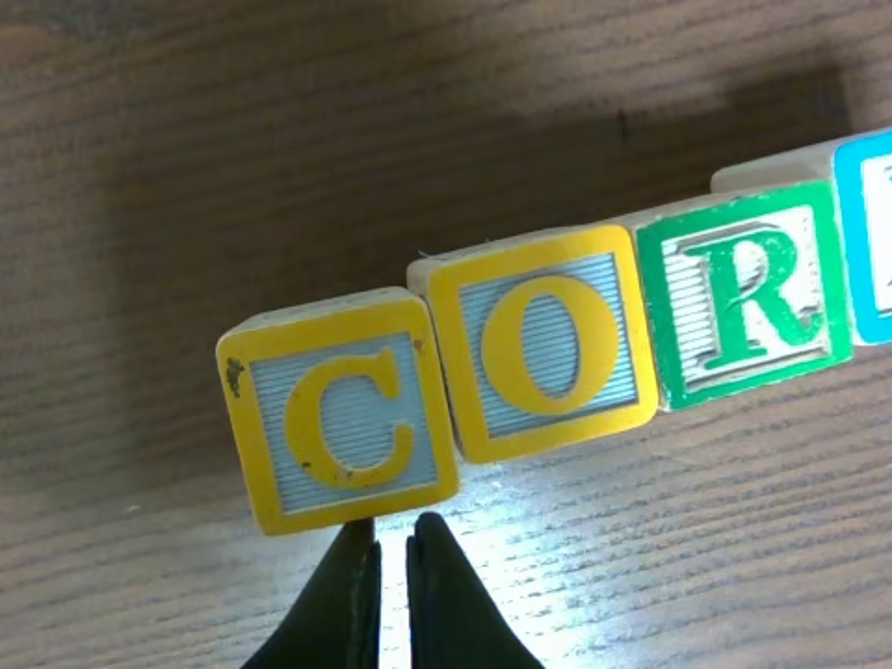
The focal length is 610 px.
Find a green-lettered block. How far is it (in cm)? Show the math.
Pixel: (742, 257)
Edge pixels: (649, 312), (843, 279)
Size in pixels = sqrt((843 - 649)**2 + (312 - 279)**2) = 197 px
Actual size ~ 2.9 cm
Distance from the camera = focal length * actual size / size in pixels = 610 * 2.9 / 197 = 9.0 cm
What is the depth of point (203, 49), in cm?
10.5
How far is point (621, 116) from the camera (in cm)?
11.2
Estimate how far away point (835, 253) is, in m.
0.086
